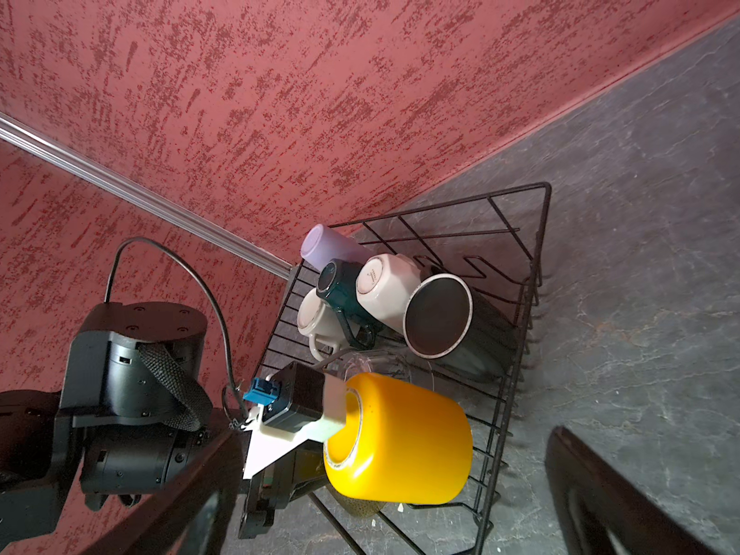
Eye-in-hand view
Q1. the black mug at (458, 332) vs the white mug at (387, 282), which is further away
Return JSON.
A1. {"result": "white mug"}

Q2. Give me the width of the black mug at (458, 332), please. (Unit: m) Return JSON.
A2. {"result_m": 0.069}

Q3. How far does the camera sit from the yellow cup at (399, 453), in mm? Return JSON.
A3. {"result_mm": 214}

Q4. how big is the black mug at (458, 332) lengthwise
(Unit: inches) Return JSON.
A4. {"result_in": 4.8}

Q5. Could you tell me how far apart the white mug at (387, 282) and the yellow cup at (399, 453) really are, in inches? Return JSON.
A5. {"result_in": 6.8}

